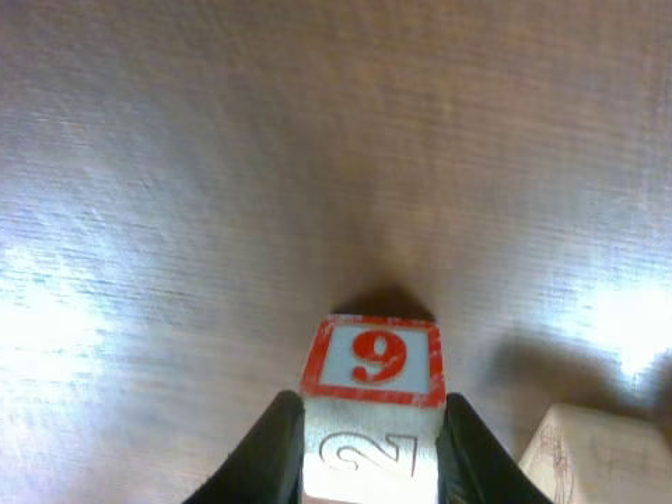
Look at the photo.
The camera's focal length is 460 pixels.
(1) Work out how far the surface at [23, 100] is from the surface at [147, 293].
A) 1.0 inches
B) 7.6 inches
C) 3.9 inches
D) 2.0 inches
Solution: D
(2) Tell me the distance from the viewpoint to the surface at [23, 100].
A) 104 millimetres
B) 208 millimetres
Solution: A
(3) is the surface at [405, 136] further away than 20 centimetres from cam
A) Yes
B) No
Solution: B
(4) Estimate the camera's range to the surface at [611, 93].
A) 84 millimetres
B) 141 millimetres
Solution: A
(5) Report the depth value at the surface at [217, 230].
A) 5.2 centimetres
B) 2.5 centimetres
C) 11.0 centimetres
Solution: C
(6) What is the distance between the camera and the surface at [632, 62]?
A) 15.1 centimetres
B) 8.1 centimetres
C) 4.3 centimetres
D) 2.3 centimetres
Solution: B
